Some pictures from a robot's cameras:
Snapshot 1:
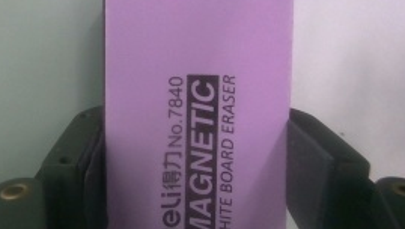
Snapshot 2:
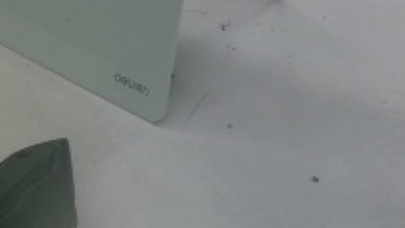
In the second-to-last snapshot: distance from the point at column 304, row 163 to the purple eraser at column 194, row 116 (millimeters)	29
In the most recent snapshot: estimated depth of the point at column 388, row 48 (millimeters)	238
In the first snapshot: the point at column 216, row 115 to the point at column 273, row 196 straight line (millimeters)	27
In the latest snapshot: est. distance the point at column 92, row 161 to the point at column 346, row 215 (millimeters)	105
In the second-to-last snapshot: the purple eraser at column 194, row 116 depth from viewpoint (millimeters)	86
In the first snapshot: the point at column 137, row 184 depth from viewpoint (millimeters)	84
